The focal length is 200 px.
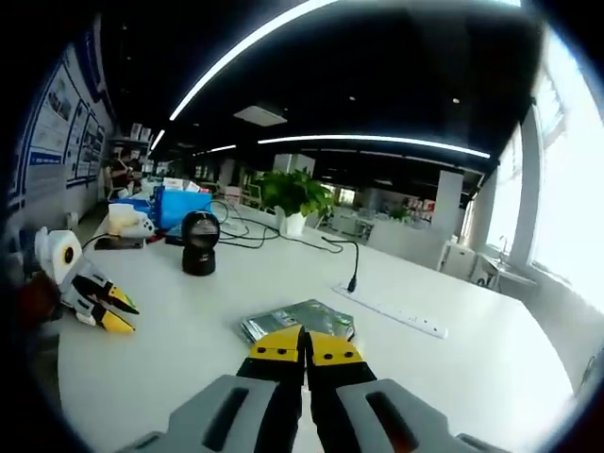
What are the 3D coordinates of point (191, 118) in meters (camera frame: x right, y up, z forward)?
(-3.345, 3.121, 4.052)

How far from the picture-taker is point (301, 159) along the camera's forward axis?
560.3cm

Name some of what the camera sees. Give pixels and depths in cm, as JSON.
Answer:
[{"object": "blue box", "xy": [184, 204], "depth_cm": 62.3}, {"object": "black scanner", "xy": [199, 243], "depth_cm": 36.8}, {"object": "white power strip", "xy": [391, 316], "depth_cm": 37.5}, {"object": "white table", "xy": [179, 322], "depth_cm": 22.4}, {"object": "potted plant", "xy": [295, 197], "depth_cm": 86.3}]

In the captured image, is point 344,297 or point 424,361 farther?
point 344,297

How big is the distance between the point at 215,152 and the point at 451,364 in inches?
254.23

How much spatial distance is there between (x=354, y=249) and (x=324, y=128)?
388.0 centimetres

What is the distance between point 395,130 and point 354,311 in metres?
3.81

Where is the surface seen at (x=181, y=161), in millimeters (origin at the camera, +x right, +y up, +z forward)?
(-4015, 2152, 4856)

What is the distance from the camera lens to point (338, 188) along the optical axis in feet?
17.87

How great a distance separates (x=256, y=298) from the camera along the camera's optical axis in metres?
0.36

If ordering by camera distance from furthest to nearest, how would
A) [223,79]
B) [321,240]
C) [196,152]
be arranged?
1. [196,152]
2. [223,79]
3. [321,240]

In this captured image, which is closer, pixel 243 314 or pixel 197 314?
pixel 197 314

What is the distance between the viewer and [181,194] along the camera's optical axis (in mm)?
603

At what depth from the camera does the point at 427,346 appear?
0.898 feet

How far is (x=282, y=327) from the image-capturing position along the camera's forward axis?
0.883 ft

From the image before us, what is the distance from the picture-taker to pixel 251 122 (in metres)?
4.02

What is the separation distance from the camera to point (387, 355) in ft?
0.83

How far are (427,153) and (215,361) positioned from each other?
16.283 ft
